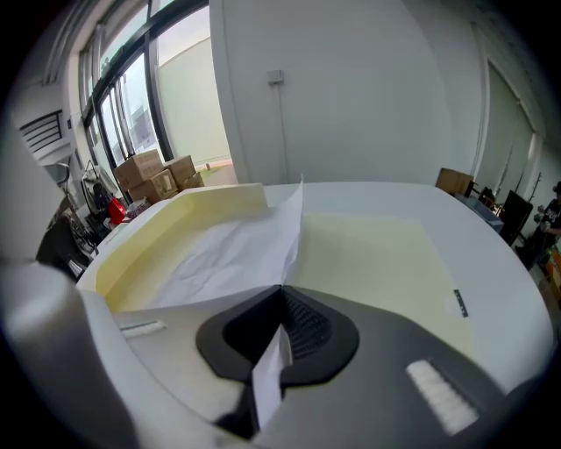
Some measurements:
How far back from the lens is the spot at pixel (367, 115)? (Unit: m)
Answer: 0.599 metres.
Say how far the spot at pixel (367, 115) is from the spot at pixel (290, 174). (Unit: m)
Answer: 0.646 metres.
What is the true 3D distance from the spot at pixel (335, 103) to the spot at pixel (377, 273)? (Unit: m)
Answer: 0.905 metres.
The spot at pixel (401, 208) to the spot at pixel (245, 205), how far? (Unit: m)
Answer: 0.338 metres.
Can you see whether the spot at pixel (377, 273) or the spot at pixel (245, 205) is farther from the camera?
Answer: The spot at pixel (245, 205).
Which is further off, the spot at pixel (401, 208) or the spot at pixel (290, 174)?
Answer: The spot at pixel (290, 174).
How far away from the viewer does the spot at pixel (335, 103) sit? (Unit: m)
Answer: 0.596 metres.
Is the spot at pixel (195, 177) out past 0.5 metres from the camera?
Answer: Yep.
